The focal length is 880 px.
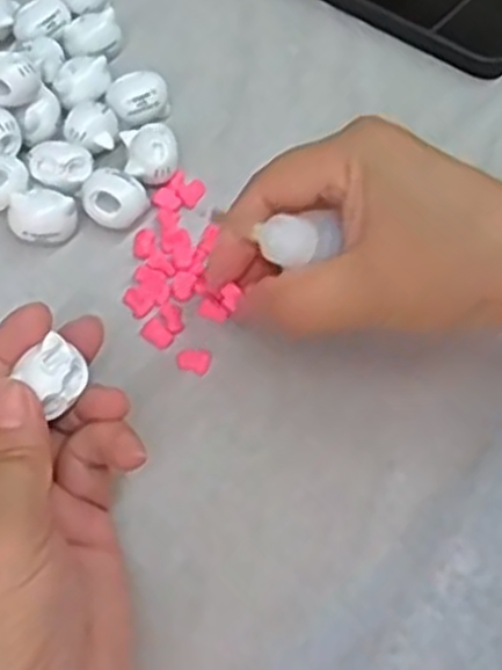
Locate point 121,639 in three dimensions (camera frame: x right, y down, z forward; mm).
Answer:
(-38, 89, 261)

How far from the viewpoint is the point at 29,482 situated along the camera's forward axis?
247 millimetres

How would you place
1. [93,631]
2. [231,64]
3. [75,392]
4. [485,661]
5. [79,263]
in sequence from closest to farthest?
[93,631] → [75,392] → [485,661] → [79,263] → [231,64]

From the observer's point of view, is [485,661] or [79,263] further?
[79,263]

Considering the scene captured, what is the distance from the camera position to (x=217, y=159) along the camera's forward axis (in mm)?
370

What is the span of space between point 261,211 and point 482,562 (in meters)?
0.143

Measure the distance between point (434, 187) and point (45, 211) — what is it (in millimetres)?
142

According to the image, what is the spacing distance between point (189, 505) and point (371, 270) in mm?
101

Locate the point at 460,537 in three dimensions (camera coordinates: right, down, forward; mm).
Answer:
(73, 70, 319)

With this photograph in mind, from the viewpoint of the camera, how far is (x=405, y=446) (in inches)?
12.69

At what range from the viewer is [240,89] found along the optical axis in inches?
15.06

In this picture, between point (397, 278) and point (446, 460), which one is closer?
point (397, 278)

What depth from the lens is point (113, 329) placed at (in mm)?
326

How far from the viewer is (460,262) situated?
0.901 ft

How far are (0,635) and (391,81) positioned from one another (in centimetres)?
28.4

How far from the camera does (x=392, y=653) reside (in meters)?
0.298

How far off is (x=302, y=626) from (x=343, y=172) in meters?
0.148

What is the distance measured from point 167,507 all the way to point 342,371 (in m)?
0.080

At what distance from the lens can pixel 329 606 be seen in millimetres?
298

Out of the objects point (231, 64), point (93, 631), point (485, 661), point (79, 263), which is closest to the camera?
point (93, 631)

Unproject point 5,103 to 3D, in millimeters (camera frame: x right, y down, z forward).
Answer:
(-96, -91, 334)

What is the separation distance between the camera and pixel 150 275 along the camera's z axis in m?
0.338
